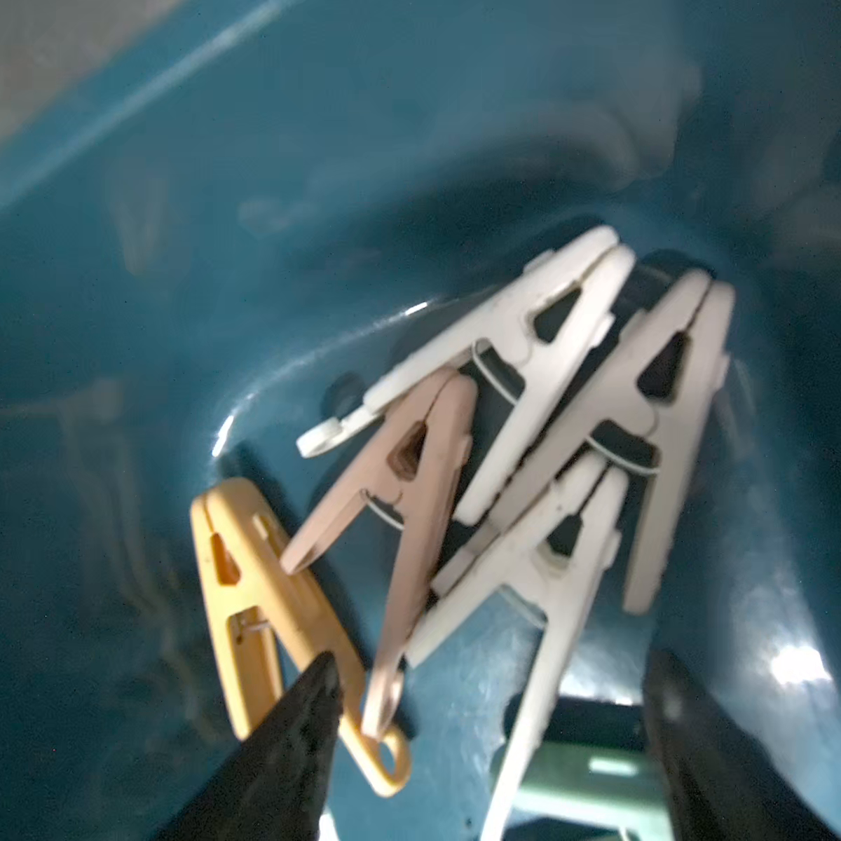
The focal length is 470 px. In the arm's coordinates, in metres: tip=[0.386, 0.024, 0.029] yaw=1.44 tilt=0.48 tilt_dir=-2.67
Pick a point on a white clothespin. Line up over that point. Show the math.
White clothespin: pixel (593, 264)
Going straight down, the gripper lands at: (500, 644)
Error right in the image ≈ 0.020 m
Error up in the image ≈ 0.076 m
Image right, in the arm's axes = (cos(yaw), sin(yaw)) = (cos(1.44), sin(1.44)) = (0.130, 0.991)
Image up, in the arm's axes = (-sin(yaw), cos(yaw)) = (-0.991, 0.130)
Move = error right * image right + error up * image up = 0.020 * (0.130, 0.991) + 0.076 * (-0.991, 0.130) = (-0.073, 0.030) m
Goal = tip + move = (0.386, 0.024) + (-0.073, 0.030) = (0.313, 0.054) m
Distance to move = sqrt((-0.073)^2 + 0.030^2) = 0.079 m
Lined up before the move (within 0.02 m)? 0.079 >= 0.02, so no
